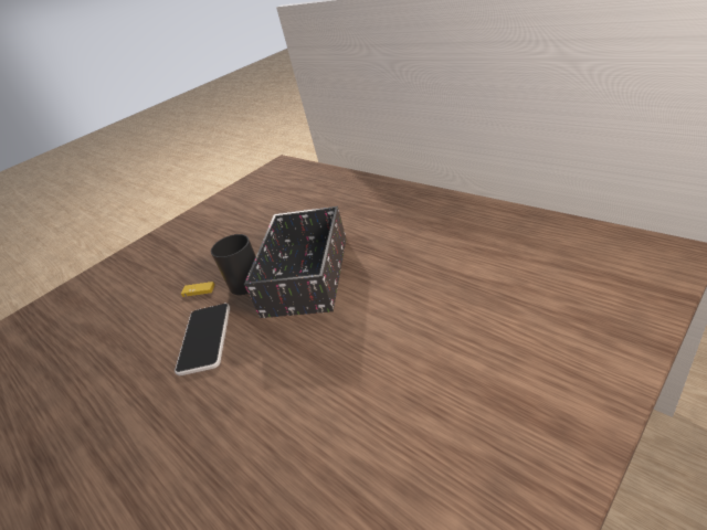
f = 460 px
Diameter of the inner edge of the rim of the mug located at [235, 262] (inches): 2.7
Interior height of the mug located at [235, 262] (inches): 3.4
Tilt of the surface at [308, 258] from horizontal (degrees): 0
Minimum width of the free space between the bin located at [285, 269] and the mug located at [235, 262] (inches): 0.7
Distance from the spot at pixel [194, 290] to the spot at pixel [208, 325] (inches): 4.6
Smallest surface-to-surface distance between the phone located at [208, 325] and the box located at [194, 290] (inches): 1.9
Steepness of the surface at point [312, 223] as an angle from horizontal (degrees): 90
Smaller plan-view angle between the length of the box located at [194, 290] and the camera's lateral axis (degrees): 2
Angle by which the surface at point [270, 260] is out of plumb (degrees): 0
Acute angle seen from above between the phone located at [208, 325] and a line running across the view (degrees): 84
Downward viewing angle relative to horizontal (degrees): 36
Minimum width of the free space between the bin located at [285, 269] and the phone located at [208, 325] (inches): 2.3
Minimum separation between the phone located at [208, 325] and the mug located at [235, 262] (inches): 1.2
